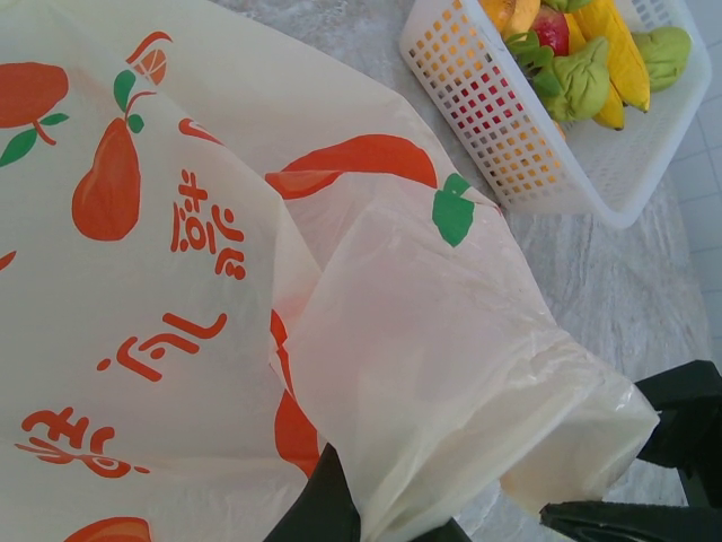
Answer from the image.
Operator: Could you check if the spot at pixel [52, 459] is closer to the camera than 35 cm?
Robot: yep
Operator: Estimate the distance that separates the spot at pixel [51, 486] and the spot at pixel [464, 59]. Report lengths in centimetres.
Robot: 37.1 cm
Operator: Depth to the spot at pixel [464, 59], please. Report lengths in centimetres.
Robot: 33.1 cm
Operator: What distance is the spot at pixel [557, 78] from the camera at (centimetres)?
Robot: 42.9 cm
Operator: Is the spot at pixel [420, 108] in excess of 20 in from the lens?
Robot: nope
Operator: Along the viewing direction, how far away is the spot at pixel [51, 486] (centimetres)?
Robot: 21.6 cm
